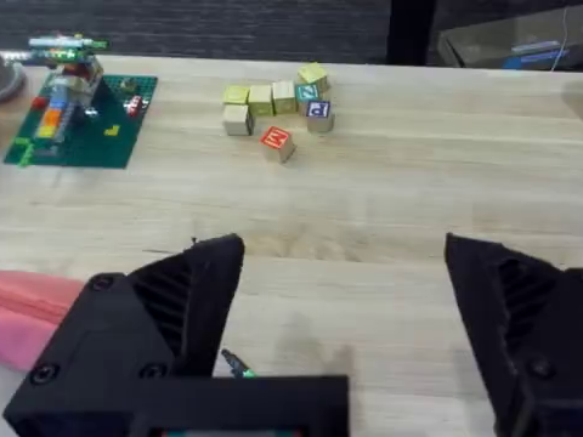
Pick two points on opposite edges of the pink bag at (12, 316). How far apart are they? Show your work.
Real size ≈ 9.3 cm
Endpoints: (9, 366), (15, 271)
Apparent size = sqrt((15 - 9)^2 + (366 - 271)^2) = 95 px
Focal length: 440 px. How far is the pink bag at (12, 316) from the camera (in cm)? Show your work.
Distance = focal length * real size / apparent size = 440 * 9.3 / 95 = 43.1 cm
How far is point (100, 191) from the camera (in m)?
0.552
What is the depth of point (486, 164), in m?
0.566
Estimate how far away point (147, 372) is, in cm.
10.8
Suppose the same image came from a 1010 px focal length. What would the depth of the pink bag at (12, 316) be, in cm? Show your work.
Distance = focal length * real size / apparent size = 1010 * 9.3 / 95 = 98.9 cm
